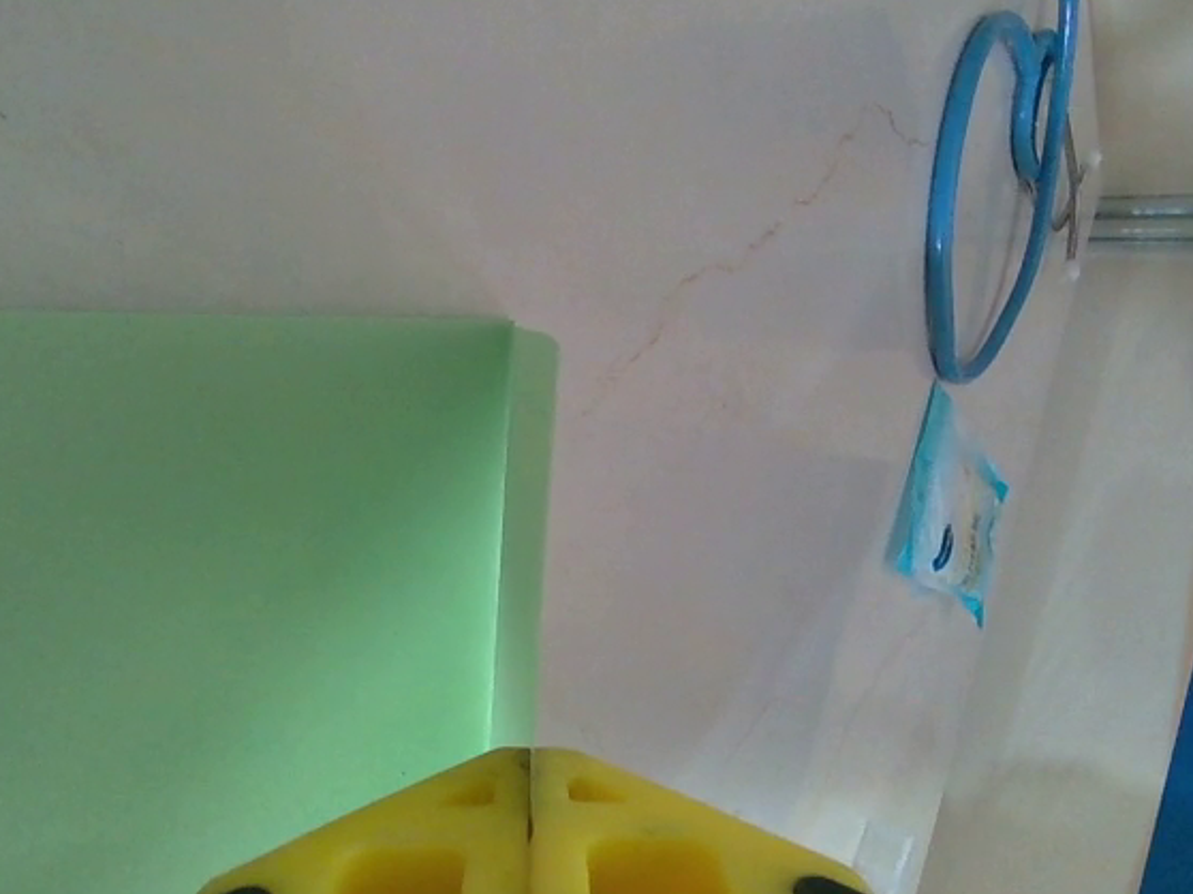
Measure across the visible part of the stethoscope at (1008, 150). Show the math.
Physical span: about 15.7 cm
Endpoints: (991, 361), (1020, 18)
Span in pixels = sqrt((1020 - 991)^2 + (361 - 18)^2) = 344 px
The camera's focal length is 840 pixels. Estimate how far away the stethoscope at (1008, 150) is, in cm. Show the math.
Depth = focal length * physical span / span in pixels = 840 * 15.7 / 344 = 38.3 cm
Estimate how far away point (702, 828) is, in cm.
7.2
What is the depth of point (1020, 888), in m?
0.64
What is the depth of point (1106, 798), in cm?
62.1
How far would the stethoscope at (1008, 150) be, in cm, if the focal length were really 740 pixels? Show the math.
Depth = focal length * physical span / span in pixels = 740 * 15.7 / 344 = 33.8 cm
